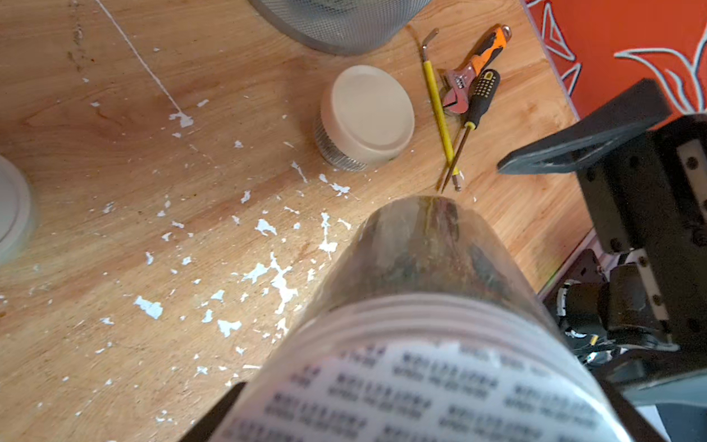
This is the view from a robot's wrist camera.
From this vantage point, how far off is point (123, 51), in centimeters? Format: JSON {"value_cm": 33.0}
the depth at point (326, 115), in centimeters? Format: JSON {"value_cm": 31.6}
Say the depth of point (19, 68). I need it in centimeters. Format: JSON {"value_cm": 30.4}
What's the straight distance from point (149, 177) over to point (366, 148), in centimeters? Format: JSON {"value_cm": 17.1}
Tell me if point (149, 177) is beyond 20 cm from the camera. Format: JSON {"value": true}
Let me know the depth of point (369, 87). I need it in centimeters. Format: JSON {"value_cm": 32.6}
